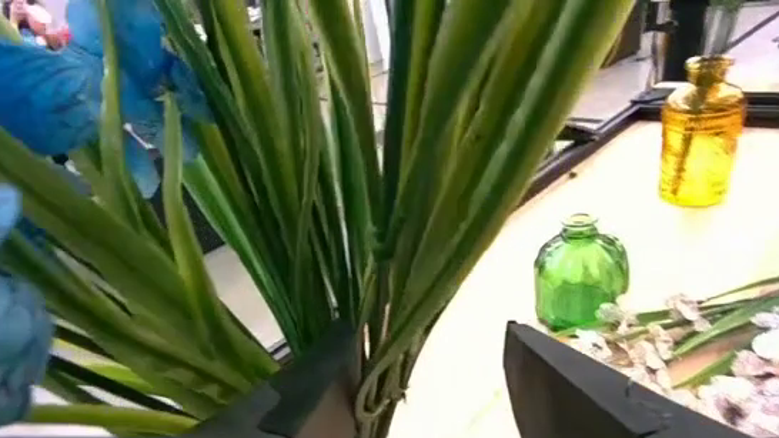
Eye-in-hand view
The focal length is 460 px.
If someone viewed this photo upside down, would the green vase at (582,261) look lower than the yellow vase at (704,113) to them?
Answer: no
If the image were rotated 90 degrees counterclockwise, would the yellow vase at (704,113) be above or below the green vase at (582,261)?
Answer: above
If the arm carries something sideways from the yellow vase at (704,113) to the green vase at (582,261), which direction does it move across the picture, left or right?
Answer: left
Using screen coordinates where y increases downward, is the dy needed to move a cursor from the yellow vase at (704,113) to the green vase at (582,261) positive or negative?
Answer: positive
